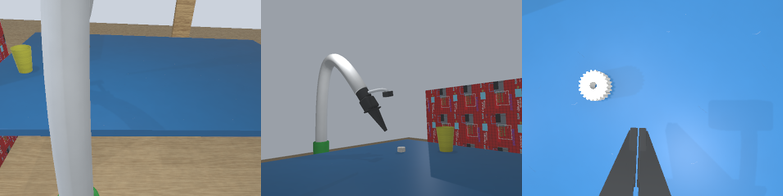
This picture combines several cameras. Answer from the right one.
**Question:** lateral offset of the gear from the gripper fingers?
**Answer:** Centering the tool tip on the gear calls for a sideways translation of 6.1 centimeters left.

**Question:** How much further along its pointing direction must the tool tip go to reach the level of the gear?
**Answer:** The gear lies ahead of the gripper tips, along the gripper axis, by 10.1 centimeters.

